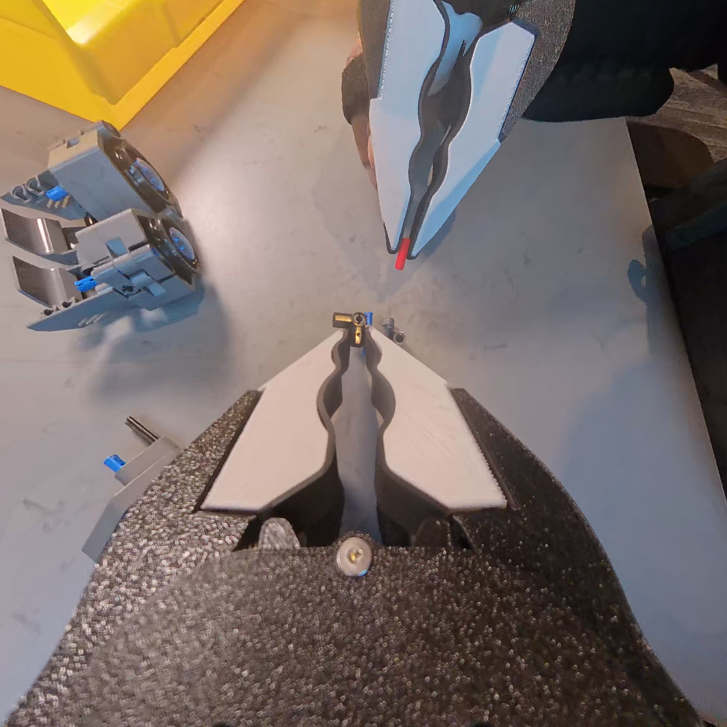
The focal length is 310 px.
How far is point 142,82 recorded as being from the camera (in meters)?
0.192

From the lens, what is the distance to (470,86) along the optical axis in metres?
0.136

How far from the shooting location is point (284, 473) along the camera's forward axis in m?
0.071

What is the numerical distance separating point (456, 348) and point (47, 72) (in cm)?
27.5

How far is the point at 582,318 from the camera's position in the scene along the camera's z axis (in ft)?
0.644

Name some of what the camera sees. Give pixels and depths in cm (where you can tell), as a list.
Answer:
- connector (354, 324)
- red pin (401, 255): 15.9 cm

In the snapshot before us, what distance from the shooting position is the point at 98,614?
1.90 inches

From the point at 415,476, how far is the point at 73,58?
0.250 metres

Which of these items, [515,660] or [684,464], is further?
[684,464]

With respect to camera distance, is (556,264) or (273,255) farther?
(556,264)

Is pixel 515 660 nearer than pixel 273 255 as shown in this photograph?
Yes

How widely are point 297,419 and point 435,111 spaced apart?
8.13 inches

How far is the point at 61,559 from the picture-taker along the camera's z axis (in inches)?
5.01

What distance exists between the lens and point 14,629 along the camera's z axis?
0.119 meters

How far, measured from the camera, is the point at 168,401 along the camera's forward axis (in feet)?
0.498

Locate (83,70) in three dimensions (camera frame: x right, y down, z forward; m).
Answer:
(-0.142, -0.149, 0.155)

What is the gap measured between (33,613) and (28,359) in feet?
0.361

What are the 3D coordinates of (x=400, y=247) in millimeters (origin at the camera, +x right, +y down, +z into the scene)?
(20, -61, 161)
